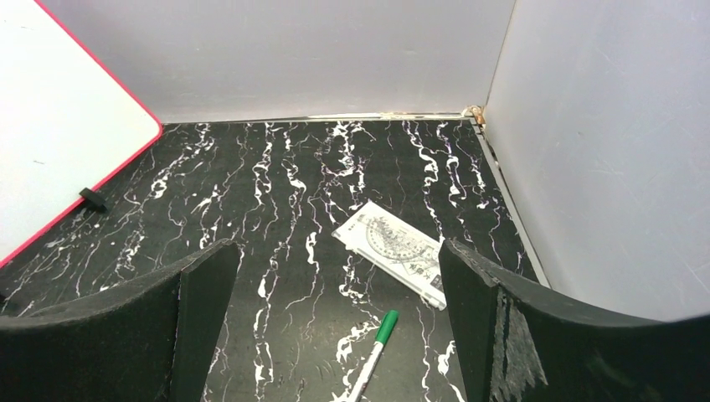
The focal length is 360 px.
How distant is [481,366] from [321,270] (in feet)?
1.212

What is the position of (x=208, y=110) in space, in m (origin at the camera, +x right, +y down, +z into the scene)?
(-0.289, -0.186, 0.708)

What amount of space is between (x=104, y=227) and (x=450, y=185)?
0.513m

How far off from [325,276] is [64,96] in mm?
463

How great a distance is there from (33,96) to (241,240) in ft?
1.143

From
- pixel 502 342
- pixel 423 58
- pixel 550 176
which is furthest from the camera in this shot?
pixel 423 58

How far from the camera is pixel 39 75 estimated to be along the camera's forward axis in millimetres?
504

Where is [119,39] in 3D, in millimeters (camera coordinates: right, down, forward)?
(-401, -280, 609)

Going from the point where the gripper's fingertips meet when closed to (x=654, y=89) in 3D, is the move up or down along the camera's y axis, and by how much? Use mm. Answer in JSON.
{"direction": "up", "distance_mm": 122}

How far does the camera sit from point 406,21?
23.88 inches

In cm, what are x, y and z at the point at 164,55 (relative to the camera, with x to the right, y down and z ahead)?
(-33.6, -26.2, 63.2)

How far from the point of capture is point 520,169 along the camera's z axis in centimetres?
57.5

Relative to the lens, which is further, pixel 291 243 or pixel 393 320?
pixel 291 243

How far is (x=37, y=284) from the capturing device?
445 millimetres

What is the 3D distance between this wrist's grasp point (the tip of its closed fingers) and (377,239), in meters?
0.347

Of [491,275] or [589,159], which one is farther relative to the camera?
[589,159]

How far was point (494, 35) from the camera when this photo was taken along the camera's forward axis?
627 millimetres

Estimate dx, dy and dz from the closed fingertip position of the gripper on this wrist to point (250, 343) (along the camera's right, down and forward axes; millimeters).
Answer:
(-107, 134, 247)

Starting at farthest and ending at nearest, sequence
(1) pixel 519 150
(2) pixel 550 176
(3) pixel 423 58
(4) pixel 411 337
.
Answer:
(3) pixel 423 58
(1) pixel 519 150
(2) pixel 550 176
(4) pixel 411 337

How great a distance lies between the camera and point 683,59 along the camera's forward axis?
0.294 meters

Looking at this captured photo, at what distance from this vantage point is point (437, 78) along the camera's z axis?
2.238 ft

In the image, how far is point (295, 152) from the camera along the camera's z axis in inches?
24.78

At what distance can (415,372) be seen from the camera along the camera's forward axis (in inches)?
14.86

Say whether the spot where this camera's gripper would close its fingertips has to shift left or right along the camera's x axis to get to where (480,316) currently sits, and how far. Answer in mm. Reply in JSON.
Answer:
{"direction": "right", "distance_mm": 43}

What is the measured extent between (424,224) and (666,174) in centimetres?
27.3

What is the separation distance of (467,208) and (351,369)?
0.946ft

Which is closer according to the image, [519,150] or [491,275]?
[491,275]
